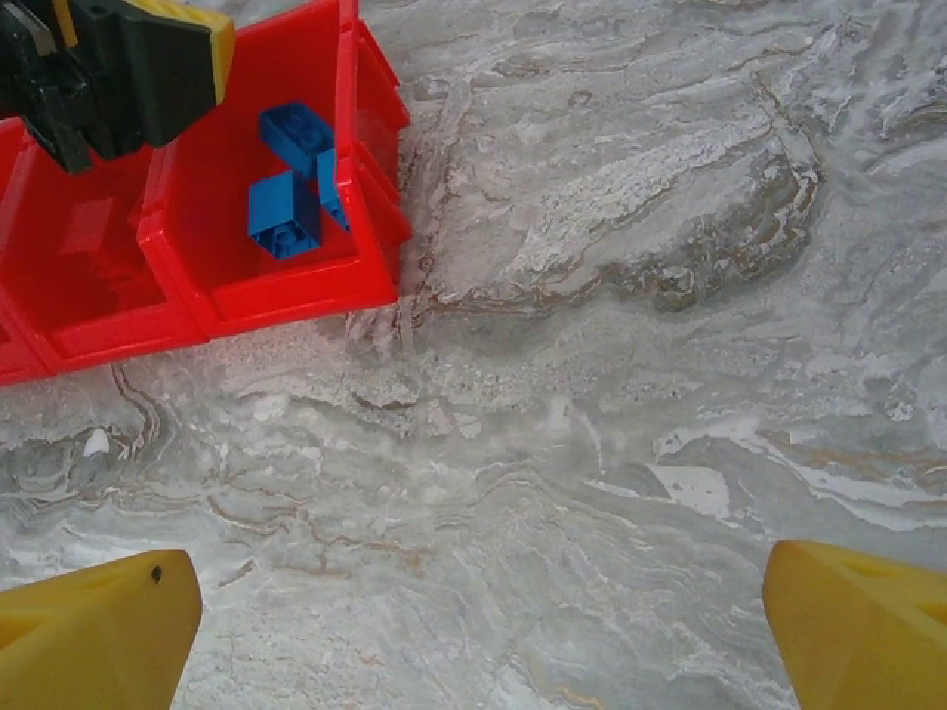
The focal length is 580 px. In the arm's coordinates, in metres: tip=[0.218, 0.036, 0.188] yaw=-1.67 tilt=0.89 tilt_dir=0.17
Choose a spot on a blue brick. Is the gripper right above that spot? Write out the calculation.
Blue brick: pixel (284, 225)
Spot straight below the gripper: (613, 590)
Gap right in the image ≈ -0.168 m
Gap up in the image ≈ 0.207 m
Image right, in the arm's axes = (cos(yaw), sin(yaw)) = (cos(-1.67), sin(-1.67)) = (-0.099, -0.995)
Image up, in the arm's axes = (-sin(yaw), cos(yaw)) = (0.995, -0.099)
Move = gap right × image right + gap up × image up = -0.168 × (-0.099, -0.995) + 0.207 × (0.995, -0.099) = (0.223, 0.147) m
New position = tip + move = (0.218, 0.036) + (0.223, 0.147) = (0.441, 0.183) m
Length of the move = √(0.223² + 0.147²) = 0.267 m
Lined up (within 0.02 m)? 0.267 ≥ 0.02, so no
